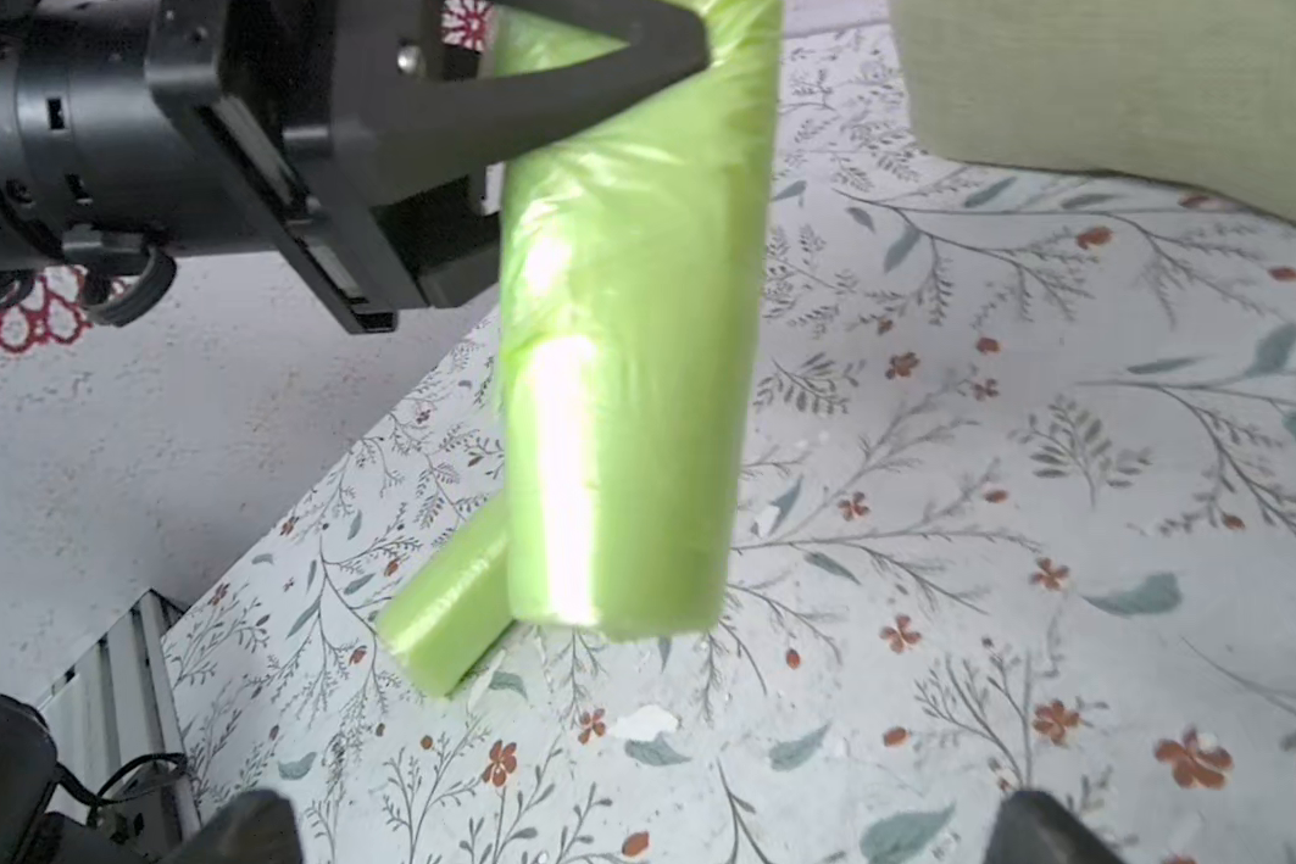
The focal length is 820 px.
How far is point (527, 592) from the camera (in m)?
0.176
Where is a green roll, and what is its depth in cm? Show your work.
Pixel: (638, 205)
Edges: (501, 276), (759, 300)
Span in the image = sqrt((759 - 501)**2 + (300 - 276)**2) = 259 px
True span ~ 5.7 cm
Distance = focal length * true span / span in the image = 820 * 5.7 / 259 = 18.0 cm
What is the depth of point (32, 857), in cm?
34.1
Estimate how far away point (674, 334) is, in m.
0.174
